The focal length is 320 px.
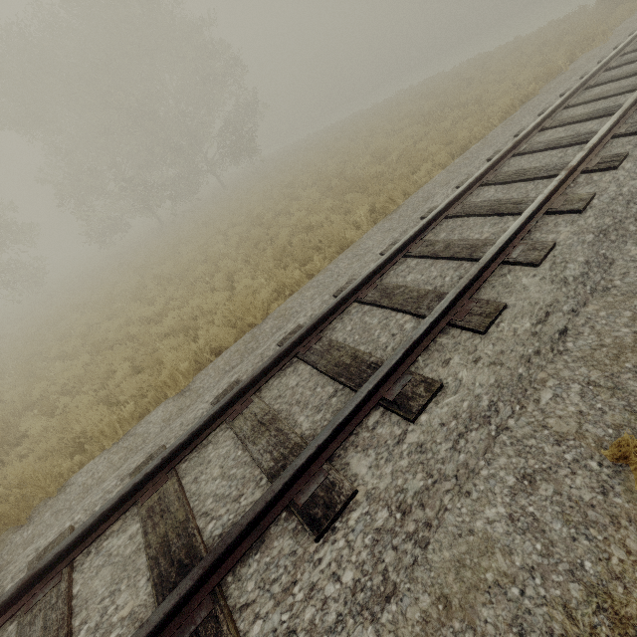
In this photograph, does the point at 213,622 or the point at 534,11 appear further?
the point at 534,11

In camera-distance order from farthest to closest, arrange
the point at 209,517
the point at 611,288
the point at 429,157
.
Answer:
the point at 429,157, the point at 611,288, the point at 209,517

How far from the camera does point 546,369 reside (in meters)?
2.86

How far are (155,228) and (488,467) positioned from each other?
1298 inches

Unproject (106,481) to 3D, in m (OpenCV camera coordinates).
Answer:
(-2.80, 2.16, 4.22)

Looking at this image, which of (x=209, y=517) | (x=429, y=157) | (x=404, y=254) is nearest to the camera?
(x=209, y=517)

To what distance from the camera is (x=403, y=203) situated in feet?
25.3

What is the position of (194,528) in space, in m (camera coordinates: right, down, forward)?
(-1.14, 1.92, 2.92)

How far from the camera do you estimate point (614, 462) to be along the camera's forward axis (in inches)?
84.9

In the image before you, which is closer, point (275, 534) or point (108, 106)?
point (275, 534)

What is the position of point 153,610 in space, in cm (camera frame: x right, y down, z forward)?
(-132, 234, 255)

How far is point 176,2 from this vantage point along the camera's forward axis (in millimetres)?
24609

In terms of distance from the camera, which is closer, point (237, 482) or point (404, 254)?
point (237, 482)

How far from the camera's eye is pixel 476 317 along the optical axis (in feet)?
11.3

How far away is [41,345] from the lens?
517 inches

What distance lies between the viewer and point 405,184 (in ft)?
28.0

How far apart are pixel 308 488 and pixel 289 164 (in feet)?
80.4

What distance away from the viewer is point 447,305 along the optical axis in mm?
3533

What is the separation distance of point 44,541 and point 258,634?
327cm
